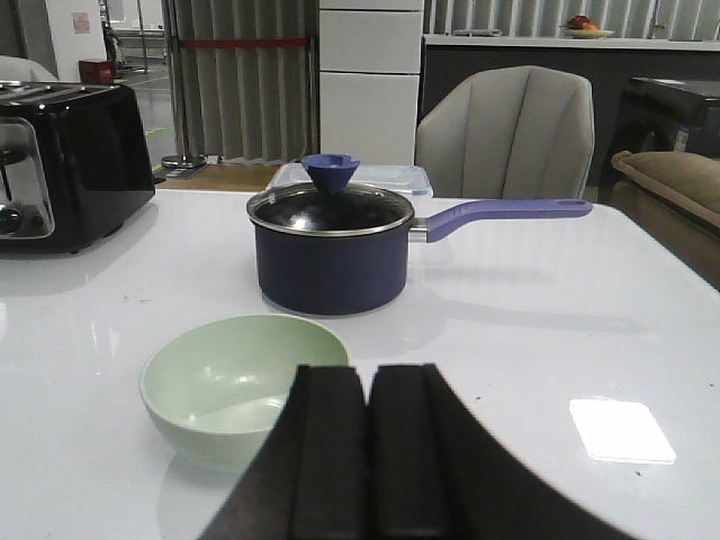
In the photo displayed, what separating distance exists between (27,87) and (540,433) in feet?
2.467

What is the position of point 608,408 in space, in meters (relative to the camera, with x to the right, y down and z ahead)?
(0.190, 0.115, 0.421)

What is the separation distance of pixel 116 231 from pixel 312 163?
337 mm

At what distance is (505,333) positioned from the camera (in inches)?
20.51

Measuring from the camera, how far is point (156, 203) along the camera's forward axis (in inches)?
33.72

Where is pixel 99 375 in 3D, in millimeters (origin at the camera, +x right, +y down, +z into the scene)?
(-206, 95, 449)

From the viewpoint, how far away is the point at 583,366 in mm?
474

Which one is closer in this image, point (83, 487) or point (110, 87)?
point (83, 487)

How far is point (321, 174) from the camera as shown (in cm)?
54.3

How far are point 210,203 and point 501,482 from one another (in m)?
0.830

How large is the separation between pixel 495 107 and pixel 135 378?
133.3cm

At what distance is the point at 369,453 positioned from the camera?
0.091 meters

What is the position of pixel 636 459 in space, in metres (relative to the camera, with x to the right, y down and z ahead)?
(0.186, 0.135, 0.372)

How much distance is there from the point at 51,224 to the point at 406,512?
2.166 ft

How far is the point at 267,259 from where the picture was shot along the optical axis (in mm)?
542

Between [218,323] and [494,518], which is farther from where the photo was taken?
[218,323]

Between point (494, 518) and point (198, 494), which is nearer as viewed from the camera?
point (494, 518)

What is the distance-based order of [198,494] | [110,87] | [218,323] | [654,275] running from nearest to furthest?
[198,494], [218,323], [654,275], [110,87]

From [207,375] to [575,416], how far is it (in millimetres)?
277

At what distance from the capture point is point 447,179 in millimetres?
1587

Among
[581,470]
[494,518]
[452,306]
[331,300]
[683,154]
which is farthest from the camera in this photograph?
[683,154]

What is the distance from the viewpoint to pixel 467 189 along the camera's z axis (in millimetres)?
1610

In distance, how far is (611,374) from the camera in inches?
18.26
